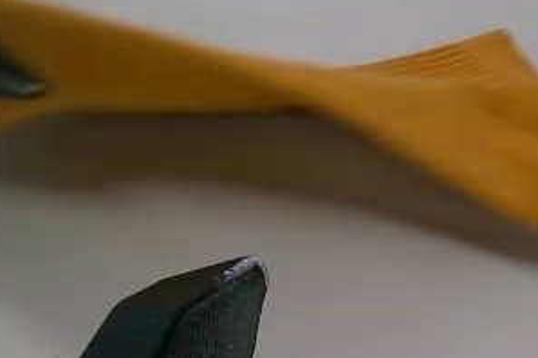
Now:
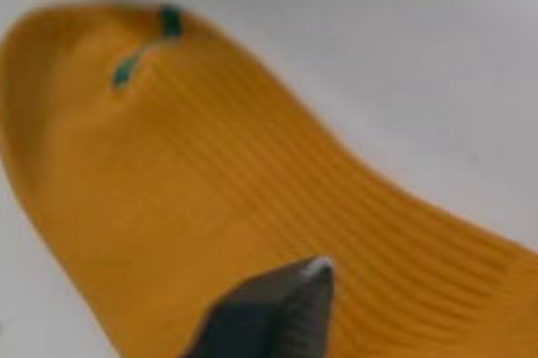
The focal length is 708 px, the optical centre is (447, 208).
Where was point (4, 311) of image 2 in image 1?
out of view
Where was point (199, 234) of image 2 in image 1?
out of view
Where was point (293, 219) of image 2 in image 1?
out of view
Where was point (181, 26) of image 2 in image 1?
out of view
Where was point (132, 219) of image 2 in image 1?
out of view
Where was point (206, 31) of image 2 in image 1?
out of view
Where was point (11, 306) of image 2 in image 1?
out of view
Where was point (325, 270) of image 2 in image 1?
on the gripper
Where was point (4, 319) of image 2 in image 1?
out of view
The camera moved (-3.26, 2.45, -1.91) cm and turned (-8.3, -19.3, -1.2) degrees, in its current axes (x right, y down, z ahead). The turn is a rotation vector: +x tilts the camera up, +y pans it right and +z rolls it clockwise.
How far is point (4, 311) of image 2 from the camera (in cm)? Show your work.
Match in image 1: out of view, so can't triangulate
Estimated depth ≈ 18.3 cm
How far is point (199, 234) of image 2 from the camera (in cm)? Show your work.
Match in image 1: out of view, so can't triangulate
Estimated depth ≈ 18.3 cm
